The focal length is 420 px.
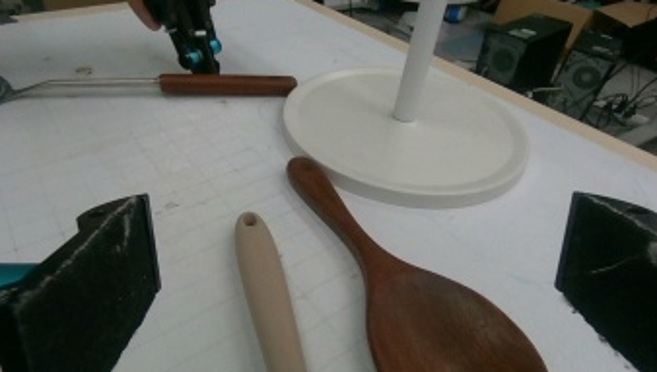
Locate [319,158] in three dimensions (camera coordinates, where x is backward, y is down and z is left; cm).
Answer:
(-30.8, -2.0, 0.7)

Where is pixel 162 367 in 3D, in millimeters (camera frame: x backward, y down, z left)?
(-188, 83, 76)

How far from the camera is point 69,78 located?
381 millimetres

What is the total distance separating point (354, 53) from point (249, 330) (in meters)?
0.383

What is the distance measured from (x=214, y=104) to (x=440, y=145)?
20.1cm

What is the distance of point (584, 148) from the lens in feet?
1.230

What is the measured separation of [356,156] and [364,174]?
22mm

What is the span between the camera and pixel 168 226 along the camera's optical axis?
10.12 inches

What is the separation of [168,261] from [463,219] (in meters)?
0.190

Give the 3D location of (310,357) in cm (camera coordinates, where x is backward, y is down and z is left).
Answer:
(-19.9, 8.1, 0.9)

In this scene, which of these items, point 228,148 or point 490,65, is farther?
point 490,65

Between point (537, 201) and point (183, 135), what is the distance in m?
0.274

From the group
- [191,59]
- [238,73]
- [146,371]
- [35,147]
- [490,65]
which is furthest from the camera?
[490,65]

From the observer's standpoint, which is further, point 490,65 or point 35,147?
point 490,65

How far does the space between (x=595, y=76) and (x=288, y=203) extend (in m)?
1.574

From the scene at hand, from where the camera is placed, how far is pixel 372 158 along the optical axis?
31.5 cm

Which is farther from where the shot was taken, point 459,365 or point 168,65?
point 168,65

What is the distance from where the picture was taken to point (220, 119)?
36.1cm

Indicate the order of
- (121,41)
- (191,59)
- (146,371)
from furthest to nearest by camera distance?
(121,41) > (191,59) > (146,371)

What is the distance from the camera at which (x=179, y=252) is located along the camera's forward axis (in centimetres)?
24.2

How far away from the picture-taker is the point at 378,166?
0.306m

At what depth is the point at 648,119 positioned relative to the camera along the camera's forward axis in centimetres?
179.8

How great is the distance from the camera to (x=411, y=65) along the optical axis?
33.3 cm
